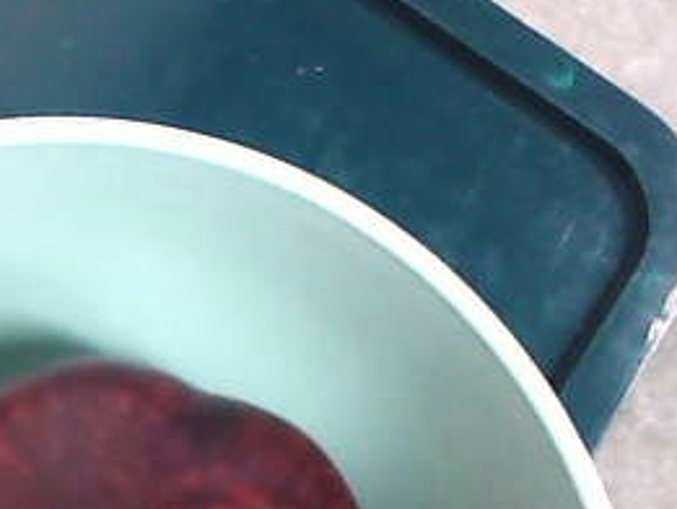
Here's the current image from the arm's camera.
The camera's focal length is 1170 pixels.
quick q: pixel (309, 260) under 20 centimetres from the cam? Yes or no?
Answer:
yes
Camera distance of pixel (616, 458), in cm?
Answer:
21.0 centimetres
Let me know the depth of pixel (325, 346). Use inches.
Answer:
6.2 inches
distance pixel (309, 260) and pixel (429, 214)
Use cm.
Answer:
6.9 centimetres
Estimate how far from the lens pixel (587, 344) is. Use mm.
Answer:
211 millimetres
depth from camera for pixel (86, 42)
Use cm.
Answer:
21.2 centimetres
